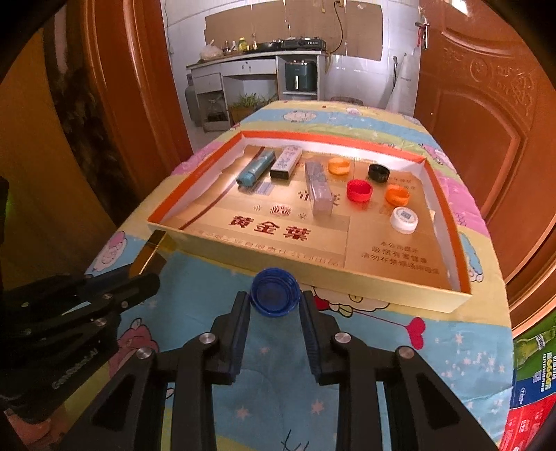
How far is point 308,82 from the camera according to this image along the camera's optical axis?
138.3 centimetres

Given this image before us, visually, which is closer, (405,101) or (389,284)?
(389,284)

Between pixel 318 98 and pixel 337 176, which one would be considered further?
pixel 318 98

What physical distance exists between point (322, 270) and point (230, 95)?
2.073m

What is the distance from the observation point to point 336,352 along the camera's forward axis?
7.0cm

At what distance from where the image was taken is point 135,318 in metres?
0.154

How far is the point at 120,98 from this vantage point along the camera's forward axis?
18.7cm

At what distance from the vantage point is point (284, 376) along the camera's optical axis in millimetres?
124

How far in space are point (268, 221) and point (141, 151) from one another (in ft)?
0.805

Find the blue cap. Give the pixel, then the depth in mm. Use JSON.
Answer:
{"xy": [275, 293], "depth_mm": 122}

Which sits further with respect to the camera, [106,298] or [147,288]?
[147,288]

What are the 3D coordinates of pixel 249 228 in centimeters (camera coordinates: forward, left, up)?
(19.9, 2.5, 1.3)

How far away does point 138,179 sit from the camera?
0.911 feet

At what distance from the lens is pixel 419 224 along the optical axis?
195 mm

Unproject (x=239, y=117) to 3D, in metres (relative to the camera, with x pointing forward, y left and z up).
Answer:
(1.702, 0.332, 1.151)

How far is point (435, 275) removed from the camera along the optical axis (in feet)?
0.486

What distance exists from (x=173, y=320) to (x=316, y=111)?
1.859 feet

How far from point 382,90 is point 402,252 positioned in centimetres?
215.2
